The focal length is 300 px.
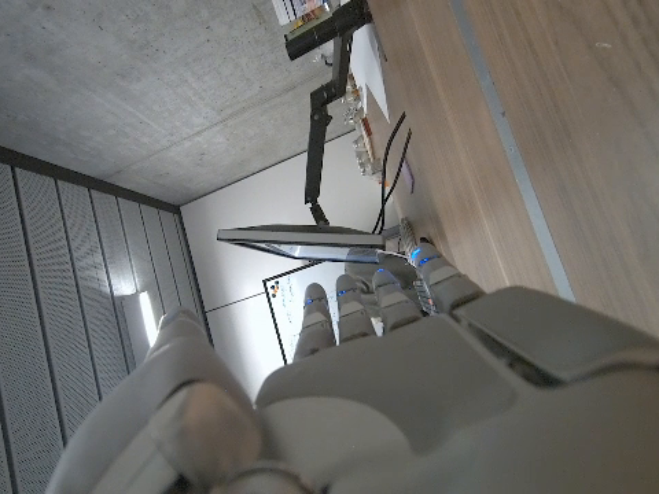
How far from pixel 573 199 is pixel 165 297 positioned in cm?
226.6

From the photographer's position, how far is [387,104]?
2.784 feet

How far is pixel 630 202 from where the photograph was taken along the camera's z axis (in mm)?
171

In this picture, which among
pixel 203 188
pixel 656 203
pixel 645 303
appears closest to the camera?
pixel 656 203

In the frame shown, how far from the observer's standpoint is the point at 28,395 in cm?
107.7

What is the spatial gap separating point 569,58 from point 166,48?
1394 millimetres

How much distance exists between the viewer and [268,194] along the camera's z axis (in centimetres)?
242.5

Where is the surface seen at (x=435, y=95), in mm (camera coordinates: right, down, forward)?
(125, -167, 392)

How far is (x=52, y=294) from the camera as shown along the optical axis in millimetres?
1292

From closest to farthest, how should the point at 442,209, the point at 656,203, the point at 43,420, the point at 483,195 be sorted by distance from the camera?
the point at 656,203 < the point at 483,195 < the point at 442,209 < the point at 43,420

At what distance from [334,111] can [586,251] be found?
2269 millimetres

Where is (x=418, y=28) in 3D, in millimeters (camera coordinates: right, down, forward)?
(101, -236, 385)

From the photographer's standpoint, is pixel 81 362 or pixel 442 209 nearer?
pixel 442 209

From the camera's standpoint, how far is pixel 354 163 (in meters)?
2.367

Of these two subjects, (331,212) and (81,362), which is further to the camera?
(331,212)

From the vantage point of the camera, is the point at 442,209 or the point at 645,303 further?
the point at 442,209

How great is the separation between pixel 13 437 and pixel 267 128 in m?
1.827

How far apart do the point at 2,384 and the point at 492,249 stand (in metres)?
1.643

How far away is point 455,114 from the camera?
35.2 centimetres

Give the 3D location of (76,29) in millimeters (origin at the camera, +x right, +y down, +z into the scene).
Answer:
(-854, -673, 964)

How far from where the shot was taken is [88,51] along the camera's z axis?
1047mm

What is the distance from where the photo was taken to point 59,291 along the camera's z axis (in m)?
1.330

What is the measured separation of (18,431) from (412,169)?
1621 millimetres
